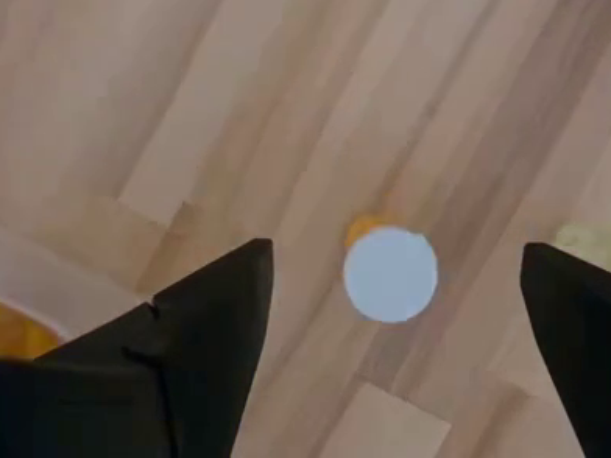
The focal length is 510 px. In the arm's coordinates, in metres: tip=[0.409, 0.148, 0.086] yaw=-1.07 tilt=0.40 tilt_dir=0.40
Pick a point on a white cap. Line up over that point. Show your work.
White cap: pixel (390, 265)
Going straight down, the gripper lands at: (394, 257)
Gap right in the image ≈ -0.001 m
Gap up in the image ≈ -0.003 m
Image right, in the arm's axes = (cos(yaw), sin(yaw)) = (cos(-1.07), sin(-1.07)) = (0.480, -0.877)
Image up, in the arm's axes = (-sin(yaw), cos(yaw)) = (0.877, 0.480)
Move = gap right · image right + gap up · image up = -0.001 · (0.480, -0.877) + (-0.003) · (0.877, 0.480) = (-0.003, -0.001) m
Target = tip + move = (0.409, 0.148) + (-0.003, -0.001) = (0.406, 0.147) m
Distance to move = √((-0.003)² + (-0.001)²) = 0.003 m
Lined up before the move (within 0.02 m)? 0.003 < 0.02, so yes
